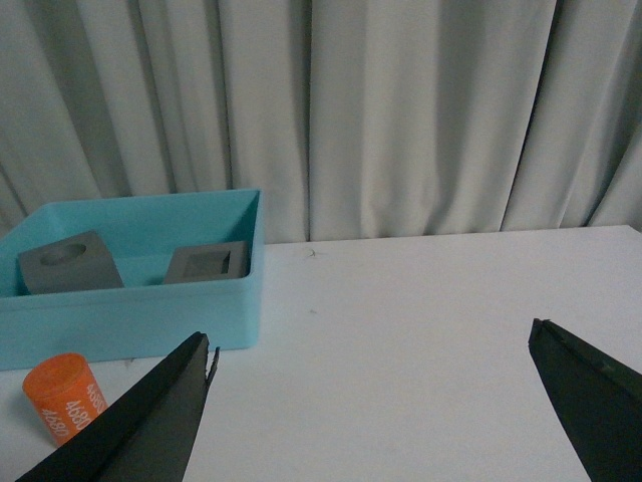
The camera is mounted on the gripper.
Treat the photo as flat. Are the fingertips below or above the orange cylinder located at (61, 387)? above
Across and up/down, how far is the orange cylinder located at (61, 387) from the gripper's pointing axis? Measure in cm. left 22 / down 19
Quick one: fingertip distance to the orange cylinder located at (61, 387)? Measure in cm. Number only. 33
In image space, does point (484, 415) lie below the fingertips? yes
